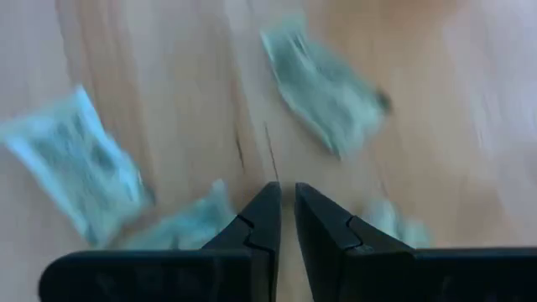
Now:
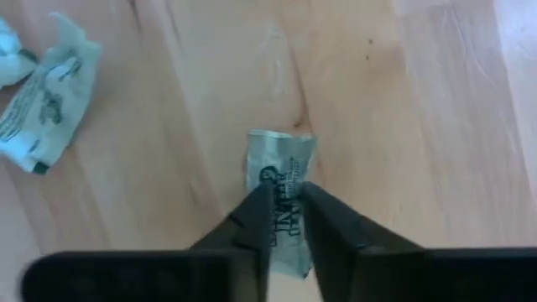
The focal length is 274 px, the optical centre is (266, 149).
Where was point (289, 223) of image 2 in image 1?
moved
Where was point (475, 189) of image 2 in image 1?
out of view
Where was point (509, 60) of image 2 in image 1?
out of view
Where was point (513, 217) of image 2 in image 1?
out of view
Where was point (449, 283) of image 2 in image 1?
on the gripper
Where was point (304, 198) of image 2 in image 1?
on the gripper
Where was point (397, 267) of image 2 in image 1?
on the gripper
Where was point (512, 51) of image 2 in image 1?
out of view
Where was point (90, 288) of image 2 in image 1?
on the gripper
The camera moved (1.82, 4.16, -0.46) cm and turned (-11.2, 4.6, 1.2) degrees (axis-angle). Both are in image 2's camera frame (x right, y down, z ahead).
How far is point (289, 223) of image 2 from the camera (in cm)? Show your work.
Match in image 1: it moved, so can't triangulate
Estimated depth ≈ 10.0 cm
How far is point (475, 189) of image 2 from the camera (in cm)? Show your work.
Match in image 1: out of view, so can't triangulate
Estimated depth ≈ 11.4 cm
